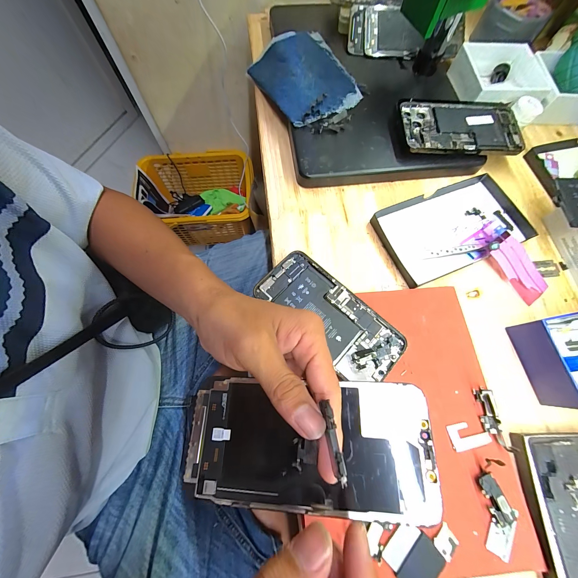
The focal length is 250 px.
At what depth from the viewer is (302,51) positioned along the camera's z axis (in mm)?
374

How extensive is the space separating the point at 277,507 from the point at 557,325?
331mm

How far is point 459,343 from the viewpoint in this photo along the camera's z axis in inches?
10.30

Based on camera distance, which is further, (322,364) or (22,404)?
(22,404)

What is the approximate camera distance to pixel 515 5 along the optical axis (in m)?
0.368

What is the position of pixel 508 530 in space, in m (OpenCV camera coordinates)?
(0.184, 0.202, 0.208)

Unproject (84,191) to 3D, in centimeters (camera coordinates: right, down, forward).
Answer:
(-20.0, -9.5, 24.2)

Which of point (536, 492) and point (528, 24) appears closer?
point (536, 492)

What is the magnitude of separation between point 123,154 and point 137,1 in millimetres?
1079

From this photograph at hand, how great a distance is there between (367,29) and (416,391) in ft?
1.652

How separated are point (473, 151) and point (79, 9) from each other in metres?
1.394

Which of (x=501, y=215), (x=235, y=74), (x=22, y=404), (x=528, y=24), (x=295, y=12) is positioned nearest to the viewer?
(x=22, y=404)

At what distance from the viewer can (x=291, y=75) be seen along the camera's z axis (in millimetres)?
356

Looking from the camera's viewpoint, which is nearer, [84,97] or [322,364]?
[322,364]

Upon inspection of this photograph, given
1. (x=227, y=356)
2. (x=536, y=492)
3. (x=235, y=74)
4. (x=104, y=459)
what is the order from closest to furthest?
(x=227, y=356) → (x=536, y=492) → (x=104, y=459) → (x=235, y=74)

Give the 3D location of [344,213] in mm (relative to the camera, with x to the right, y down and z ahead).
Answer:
(73, -99, 324)

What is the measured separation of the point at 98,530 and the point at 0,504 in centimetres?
22.1

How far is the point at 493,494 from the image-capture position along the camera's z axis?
21.5cm

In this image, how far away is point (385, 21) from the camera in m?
0.368

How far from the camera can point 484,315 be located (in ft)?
0.924

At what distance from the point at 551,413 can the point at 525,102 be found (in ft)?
1.264

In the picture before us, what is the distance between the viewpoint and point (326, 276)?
28.2cm

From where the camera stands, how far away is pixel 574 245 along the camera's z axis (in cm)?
29.2
